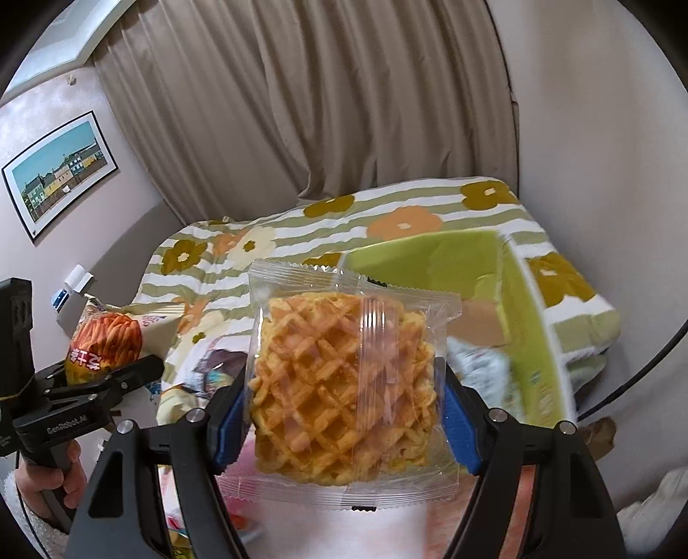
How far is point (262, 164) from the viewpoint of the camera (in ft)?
4.521

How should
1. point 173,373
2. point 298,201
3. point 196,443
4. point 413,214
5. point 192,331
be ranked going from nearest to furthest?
point 196,443
point 173,373
point 192,331
point 413,214
point 298,201

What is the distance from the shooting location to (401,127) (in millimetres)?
1125

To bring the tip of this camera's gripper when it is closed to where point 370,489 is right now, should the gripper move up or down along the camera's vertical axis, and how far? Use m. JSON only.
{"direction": "down", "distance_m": 0.044}

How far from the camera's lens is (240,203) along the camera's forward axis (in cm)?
161.8

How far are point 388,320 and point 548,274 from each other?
678 millimetres

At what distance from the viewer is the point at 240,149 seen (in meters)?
1.308

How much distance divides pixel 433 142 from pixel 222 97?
118.2cm

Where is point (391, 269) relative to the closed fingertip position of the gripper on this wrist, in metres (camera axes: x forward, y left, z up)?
(0.287, -0.073, 0.075)

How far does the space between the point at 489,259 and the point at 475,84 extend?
3.750 ft

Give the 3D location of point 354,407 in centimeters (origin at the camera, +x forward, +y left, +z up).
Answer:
(8.9, -0.4, -4.1)

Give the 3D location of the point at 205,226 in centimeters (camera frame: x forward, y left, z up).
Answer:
(149.9, 89.6, 43.2)

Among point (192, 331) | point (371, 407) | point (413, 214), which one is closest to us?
point (371, 407)

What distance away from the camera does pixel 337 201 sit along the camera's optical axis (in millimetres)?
1266

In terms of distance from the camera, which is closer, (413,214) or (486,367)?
(486,367)

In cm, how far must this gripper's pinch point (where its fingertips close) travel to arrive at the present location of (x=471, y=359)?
20.0

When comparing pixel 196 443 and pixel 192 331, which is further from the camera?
pixel 192 331

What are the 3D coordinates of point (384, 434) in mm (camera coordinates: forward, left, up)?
(88, -15, -53)

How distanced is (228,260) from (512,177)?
1.551 metres

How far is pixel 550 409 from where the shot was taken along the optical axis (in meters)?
0.180

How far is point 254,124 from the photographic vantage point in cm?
117.6

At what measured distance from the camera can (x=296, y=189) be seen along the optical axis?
1.491 m

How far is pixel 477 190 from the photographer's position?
3.308 feet

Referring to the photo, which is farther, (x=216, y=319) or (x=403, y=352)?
(x=216, y=319)

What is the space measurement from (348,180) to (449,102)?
2.356 ft

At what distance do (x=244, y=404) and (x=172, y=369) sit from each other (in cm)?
95.2

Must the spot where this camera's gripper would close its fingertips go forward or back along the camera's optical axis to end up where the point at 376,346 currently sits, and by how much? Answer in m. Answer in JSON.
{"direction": "back", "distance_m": 0.031}
